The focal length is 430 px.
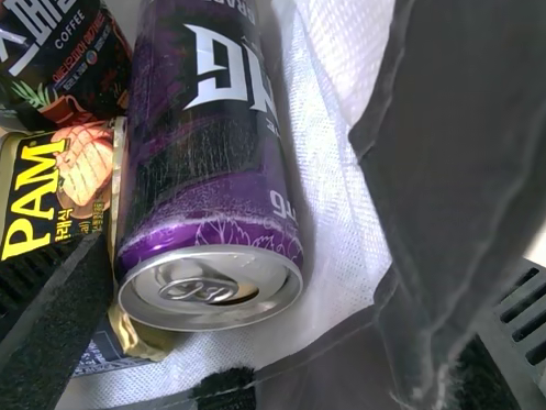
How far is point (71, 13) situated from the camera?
0.159 meters

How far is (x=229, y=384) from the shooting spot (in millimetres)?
155

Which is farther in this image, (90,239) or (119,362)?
(119,362)

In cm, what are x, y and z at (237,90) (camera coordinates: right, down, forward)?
(-1.1, -3.7, 14.3)

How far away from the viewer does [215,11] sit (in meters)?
0.163

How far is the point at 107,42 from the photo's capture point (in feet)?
0.579

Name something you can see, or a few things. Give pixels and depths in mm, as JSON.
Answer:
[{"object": "dark printed container", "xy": [37, 40], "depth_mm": 152}]

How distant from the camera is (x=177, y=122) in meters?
0.133

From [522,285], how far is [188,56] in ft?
0.398

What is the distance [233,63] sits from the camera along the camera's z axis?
150mm

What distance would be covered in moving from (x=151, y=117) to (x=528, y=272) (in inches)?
4.51

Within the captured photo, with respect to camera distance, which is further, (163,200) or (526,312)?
(163,200)

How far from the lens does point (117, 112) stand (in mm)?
187

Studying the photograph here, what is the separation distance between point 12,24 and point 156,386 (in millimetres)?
137

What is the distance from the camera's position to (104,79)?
179 mm

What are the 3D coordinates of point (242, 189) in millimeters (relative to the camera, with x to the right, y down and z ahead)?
(-8, -4, 121)

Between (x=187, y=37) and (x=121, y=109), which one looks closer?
(x=187, y=37)

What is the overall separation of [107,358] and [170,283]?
46mm
